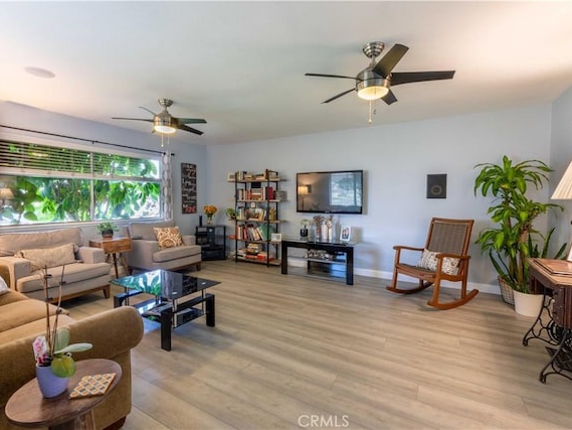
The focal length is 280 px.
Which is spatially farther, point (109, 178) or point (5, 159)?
point (109, 178)

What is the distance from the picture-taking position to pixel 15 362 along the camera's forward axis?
3.74 feet

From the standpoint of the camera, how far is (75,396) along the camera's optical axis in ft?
3.38

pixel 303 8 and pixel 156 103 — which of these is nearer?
pixel 303 8

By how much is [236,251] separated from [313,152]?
7.88 ft

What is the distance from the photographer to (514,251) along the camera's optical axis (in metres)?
3.06

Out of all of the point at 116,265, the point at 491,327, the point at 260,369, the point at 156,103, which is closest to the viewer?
the point at 260,369

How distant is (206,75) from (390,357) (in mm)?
2945

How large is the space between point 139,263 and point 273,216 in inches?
94.1

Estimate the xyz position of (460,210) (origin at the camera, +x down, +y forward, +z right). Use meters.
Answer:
(-0.06, 3.87, 2.47)

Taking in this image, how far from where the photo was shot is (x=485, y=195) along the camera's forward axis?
3.41 metres

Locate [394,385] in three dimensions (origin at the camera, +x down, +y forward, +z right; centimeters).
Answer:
(116, 190, 75)

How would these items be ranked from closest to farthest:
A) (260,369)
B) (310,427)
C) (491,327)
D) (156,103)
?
(310,427) < (260,369) < (491,327) < (156,103)

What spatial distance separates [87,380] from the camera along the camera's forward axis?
1.11 meters

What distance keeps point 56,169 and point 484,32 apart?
5.14m

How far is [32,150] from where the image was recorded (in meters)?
3.86

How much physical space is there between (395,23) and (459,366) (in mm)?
2499

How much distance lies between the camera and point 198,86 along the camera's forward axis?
2903mm

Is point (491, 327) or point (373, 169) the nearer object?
point (491, 327)

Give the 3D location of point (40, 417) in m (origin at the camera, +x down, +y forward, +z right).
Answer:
(0.65, 0.93, -0.79)

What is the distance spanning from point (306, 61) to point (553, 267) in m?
2.52

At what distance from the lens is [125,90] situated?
3.04 metres

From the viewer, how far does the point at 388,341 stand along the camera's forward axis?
247 cm
